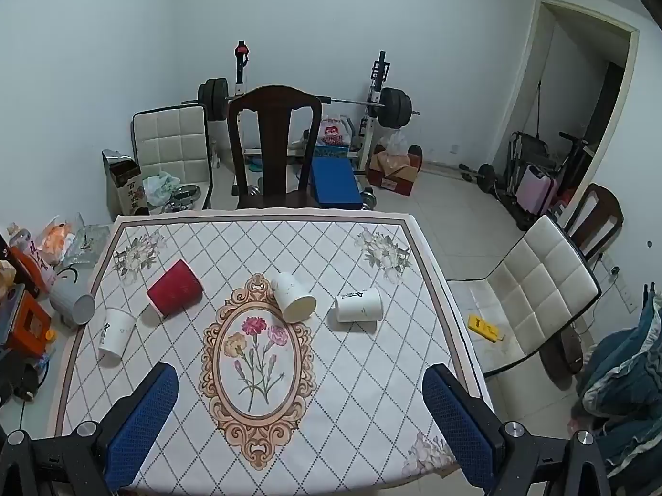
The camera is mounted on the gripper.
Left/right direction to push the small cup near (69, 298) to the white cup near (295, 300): right.
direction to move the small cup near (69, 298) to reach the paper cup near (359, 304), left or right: right
